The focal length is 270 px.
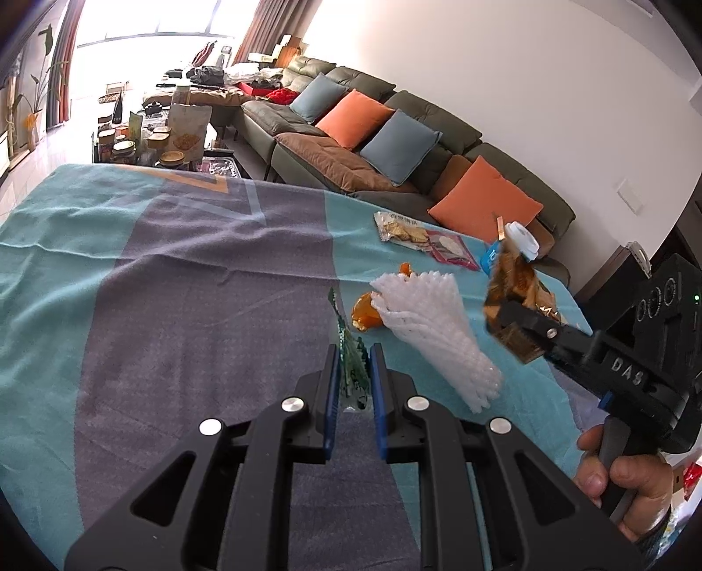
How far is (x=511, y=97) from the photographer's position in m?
1.163

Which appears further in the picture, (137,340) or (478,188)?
(478,188)

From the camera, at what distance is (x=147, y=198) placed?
175mm

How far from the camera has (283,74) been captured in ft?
6.942

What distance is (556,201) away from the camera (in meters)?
1.082

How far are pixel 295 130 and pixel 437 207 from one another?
39.00 inches

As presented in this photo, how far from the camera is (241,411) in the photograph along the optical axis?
0.376ft

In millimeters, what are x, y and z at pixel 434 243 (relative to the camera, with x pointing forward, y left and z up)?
(317, -99, 49)

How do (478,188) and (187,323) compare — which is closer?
(187,323)

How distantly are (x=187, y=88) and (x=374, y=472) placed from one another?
1.813 meters

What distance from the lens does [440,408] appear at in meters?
0.074

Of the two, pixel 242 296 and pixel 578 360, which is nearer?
pixel 578 360

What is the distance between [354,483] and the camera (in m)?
0.110

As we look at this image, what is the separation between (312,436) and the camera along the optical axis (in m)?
0.068

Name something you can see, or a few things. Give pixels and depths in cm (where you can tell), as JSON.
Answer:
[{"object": "sofa", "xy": [322, 155], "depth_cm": 125.8}, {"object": "white foam net", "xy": [432, 334]}, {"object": "cracker pack", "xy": [402, 232], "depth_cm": 28.3}, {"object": "red pack", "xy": [452, 249], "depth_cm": 32.0}, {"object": "thin green-and-clear wrapper", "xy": [351, 360]}, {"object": "orange scrap", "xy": [367, 314], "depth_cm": 17.8}]

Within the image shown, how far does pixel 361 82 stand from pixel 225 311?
2192 millimetres

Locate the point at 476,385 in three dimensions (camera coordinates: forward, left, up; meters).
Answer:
(0.148, -0.077, -0.064)

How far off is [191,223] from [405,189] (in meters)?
1.333
